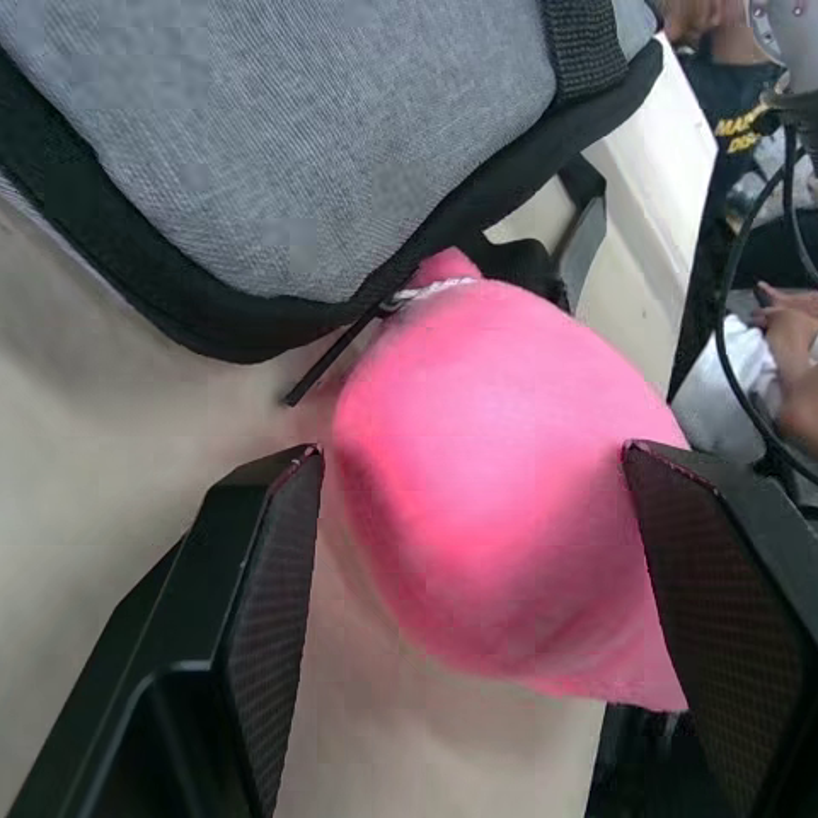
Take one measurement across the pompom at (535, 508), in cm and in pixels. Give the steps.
Physical size ≈ 5.9 cm
Edge pixels: (447, 664), (621, 357)
Size in the image = √((621 - 447)² + (664 - 357)²) = 353 px
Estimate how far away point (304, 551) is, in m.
0.085
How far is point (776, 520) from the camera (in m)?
0.069
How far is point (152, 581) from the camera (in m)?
0.065
